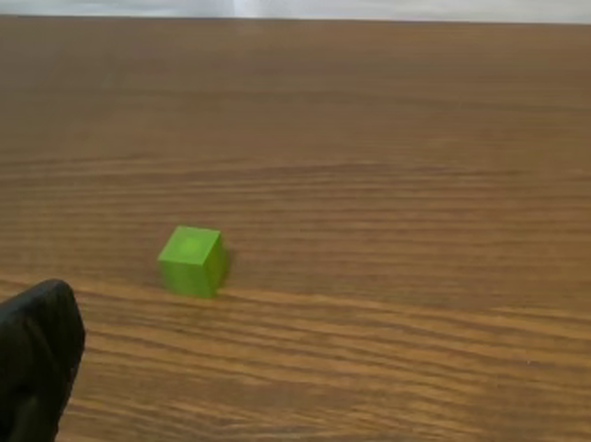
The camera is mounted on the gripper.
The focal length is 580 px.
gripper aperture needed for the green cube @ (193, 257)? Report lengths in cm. 3.9 centimeters
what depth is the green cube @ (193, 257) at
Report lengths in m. 0.314 meters
